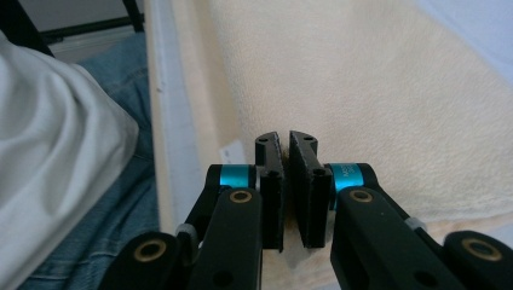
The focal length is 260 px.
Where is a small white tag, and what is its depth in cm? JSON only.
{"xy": [232, 151], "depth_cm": 18.1}
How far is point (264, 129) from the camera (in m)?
0.189
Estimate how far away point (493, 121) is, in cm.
18.4
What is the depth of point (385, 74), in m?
0.212
